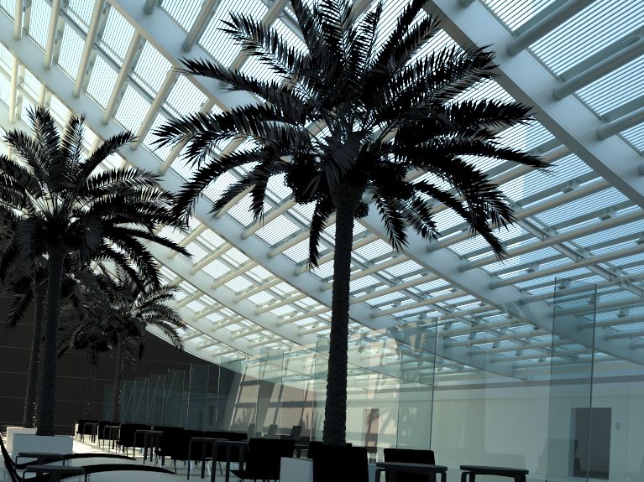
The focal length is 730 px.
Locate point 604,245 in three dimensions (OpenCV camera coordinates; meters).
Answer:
(5.62, 0.10, 14.91)

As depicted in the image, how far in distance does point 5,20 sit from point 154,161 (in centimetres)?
492

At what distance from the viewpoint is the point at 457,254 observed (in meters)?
17.7

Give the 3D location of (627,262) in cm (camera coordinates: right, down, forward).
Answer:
(625, 45, 1523)

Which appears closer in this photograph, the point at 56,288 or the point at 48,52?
the point at 56,288

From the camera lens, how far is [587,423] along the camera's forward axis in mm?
6928

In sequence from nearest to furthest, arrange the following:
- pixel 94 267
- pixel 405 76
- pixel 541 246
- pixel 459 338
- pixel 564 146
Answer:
1. pixel 459 338
2. pixel 405 76
3. pixel 564 146
4. pixel 541 246
5. pixel 94 267

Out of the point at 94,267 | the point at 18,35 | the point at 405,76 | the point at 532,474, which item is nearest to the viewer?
the point at 532,474

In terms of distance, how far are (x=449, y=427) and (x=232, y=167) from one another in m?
4.55

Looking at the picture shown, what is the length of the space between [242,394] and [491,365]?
31.1 feet

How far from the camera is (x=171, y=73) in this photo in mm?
16768

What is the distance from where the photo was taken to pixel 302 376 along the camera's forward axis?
13.7 meters

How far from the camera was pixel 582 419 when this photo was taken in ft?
22.7

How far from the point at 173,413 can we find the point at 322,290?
5964 mm

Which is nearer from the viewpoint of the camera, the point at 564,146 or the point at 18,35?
the point at 564,146

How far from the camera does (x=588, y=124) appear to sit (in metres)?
11.6

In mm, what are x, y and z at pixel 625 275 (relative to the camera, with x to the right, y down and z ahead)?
(6225, 709, 15231)

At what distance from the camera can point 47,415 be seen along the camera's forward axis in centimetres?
1324

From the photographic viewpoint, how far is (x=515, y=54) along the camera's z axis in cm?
1116

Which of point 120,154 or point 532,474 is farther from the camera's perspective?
point 120,154

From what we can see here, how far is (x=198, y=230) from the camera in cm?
2336

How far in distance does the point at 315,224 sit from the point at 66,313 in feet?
56.0

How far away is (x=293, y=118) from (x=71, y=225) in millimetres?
5731
